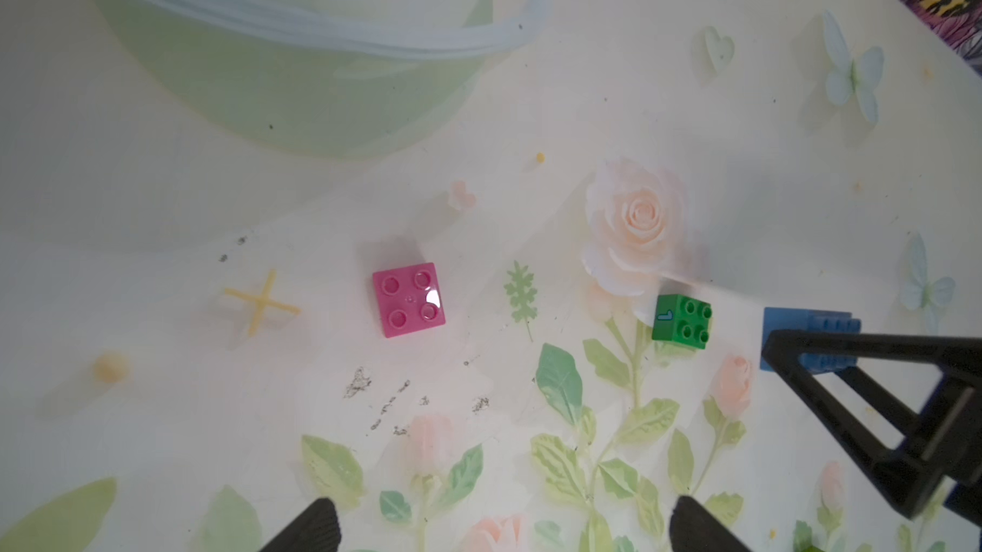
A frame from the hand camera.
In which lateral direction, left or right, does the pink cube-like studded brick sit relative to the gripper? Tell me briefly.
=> Going by the photo, left.
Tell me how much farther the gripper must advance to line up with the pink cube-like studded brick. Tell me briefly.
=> 10.9 cm forward.
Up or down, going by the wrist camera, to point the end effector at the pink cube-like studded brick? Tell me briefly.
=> Nudge it up.
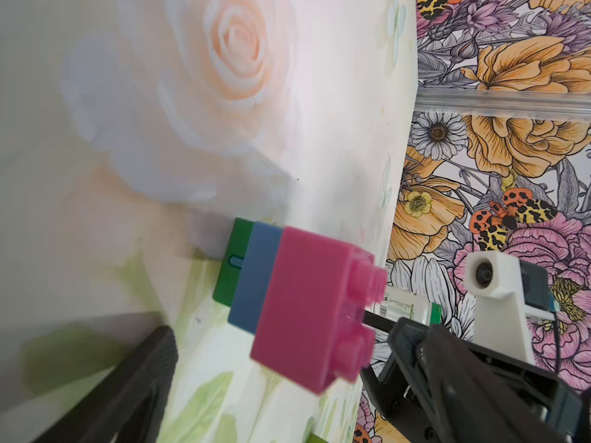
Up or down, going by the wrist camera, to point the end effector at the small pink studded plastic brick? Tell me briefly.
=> Nudge it up.
